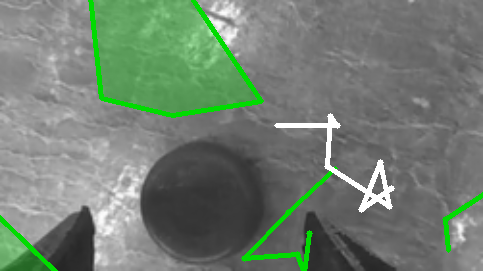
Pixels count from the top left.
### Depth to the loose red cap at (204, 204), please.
about 6.1 in

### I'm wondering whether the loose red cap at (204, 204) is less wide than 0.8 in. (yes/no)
no

